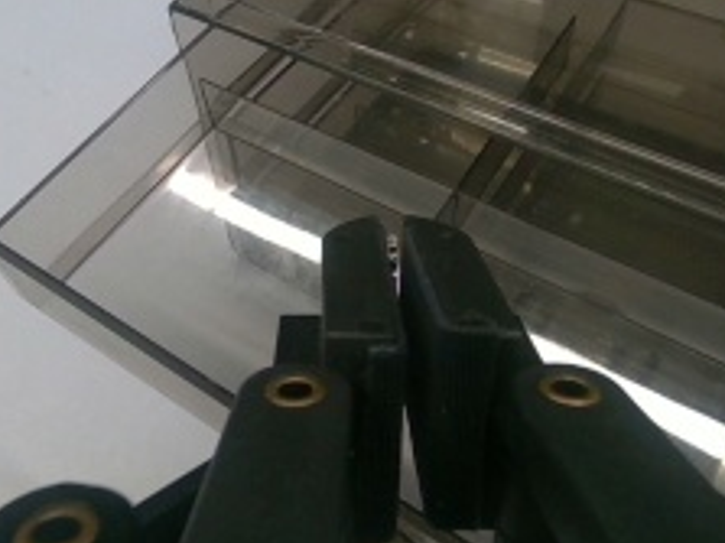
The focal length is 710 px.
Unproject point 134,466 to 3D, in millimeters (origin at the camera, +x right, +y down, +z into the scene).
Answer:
(-68, 58, 209)

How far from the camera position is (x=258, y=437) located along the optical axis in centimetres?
6.4

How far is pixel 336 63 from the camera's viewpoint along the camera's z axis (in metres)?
0.157

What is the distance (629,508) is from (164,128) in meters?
0.143

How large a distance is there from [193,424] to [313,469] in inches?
6.53

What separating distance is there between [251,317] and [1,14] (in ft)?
0.745

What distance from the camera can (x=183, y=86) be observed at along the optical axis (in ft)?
0.555

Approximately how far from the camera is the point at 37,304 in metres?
0.151

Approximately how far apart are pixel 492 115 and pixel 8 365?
17.6cm

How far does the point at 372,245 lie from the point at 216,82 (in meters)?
0.096

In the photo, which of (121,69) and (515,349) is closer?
(515,349)

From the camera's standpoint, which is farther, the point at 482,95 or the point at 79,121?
the point at 79,121

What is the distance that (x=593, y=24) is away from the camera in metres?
0.237

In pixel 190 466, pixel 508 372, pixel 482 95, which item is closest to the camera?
pixel 508 372

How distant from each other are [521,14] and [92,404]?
195mm

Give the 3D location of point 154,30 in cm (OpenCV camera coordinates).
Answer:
(-10.0, -11.6, 32.7)

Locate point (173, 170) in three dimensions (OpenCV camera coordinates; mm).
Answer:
(-49, -26, 180)

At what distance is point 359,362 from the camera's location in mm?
77

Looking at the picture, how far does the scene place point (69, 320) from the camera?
14.4 centimetres

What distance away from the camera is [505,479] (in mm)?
76

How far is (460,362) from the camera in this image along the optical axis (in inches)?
3.02

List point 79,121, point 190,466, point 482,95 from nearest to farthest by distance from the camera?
1. point 482,95
2. point 190,466
3. point 79,121

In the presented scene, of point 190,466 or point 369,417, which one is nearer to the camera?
point 369,417
